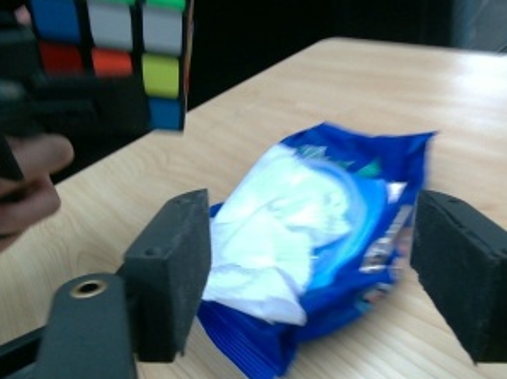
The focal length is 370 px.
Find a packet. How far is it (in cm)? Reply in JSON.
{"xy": [310, 220], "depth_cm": 23.0}
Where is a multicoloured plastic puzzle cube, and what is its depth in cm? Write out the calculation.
Pixel: (113, 33)
Endpoints: (41, 59), (189, 59)
Span in the image = 189 − 41 = 148 px
True span ≈ 6.1 cm
Depth = focal length × true span / span in the image = 370 × 6.1 / 148 = 15.2 cm
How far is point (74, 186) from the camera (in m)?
0.403
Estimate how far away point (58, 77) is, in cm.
14.3
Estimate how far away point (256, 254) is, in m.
0.206
